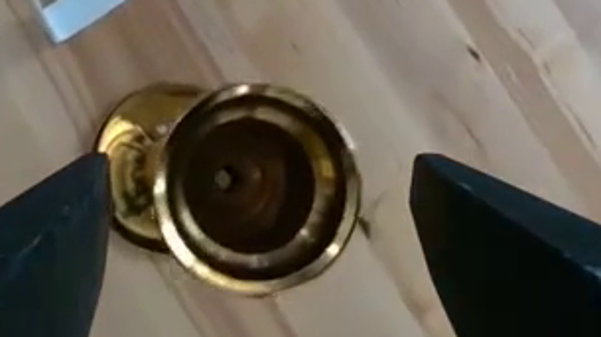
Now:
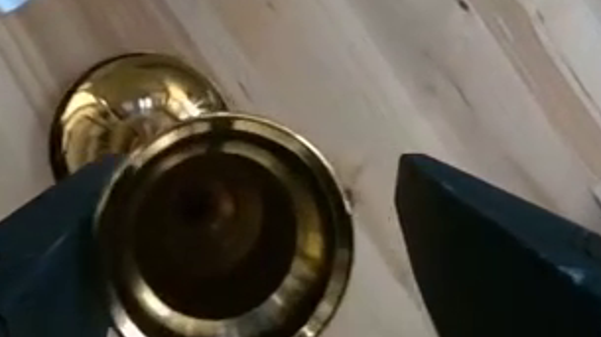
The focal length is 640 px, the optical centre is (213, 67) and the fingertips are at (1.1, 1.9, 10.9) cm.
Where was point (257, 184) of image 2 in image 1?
[281, 154]
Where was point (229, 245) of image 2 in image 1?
[265, 206]
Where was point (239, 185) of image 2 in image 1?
[267, 159]
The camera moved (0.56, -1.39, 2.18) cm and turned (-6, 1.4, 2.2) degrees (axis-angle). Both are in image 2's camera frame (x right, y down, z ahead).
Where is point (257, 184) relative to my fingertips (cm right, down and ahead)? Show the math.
Same point in image 1: (281, 154)
Lens distortion: small
Corrected for the turn = (281, 154) rotated by (6, -1.4, -2.2) degrees = (267, 84)
Parallax in y = 84 - 184 = -100 px
Pixels from centre = 84 - 67 = 17 px
Depth = (focal length * move down - pixels from centre * move ahead) / parallax = (640 * (-1.39) - 17 * 2.18) / (-100) = (-889.6 - 37.06) / (-100) = -926.66 / (-100) = 9.3 cm
Right of the camera = (x - centre x) * depth / focal length = (257 - 213) * 9.3 / 640 = 0.6 cm
Down from the camera = (y - centre y) * depth / focal length = (184 - 67) * 9.3 / 640 = 1.7 cm
From the fingertips = (right, down, depth) - fingertips = (0.6, 1.7, 9.3) - (1.1, 1.9, 10.9) = (-0.5, -0.2, -1.6) cm
Between the fingers? yes
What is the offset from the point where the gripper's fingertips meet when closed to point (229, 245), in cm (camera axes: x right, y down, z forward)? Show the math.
Same point in image 1: (265, 206)
Lens distortion: small
Corrected for the turn = (265, 206) rotated by (6, -1.4, -2.2) degrees = (252, 135)
Parallax in y = 135 - 245 = -110 px
Pixels from centre = 135 - 67 = 68 px
Depth = (focal length * move down - pixels from centre * move ahead) / parallax = (640 * (-1.39) - 68 * 2.18) / (-110) = (-889.6 - 148.24) / (-110) = -1037.84 / (-110) = 9.4 cm
Right of the camera = (x - centre x) * depth / focal length = (229 - 213) * 9.4 / 640 = 0.2 cm
Down from the camera = (y - centre y) * depth / focal length = (245 - 67) * 9.4 / 640 = 2.6 cm
From the fingertips = (right, down, depth) - fingertips = (0.2, 2.6, 9.4) - (1.1, 1.9, 10.9) = (-0.9, 0.7, -1.5) cm
Between the fingers? yes
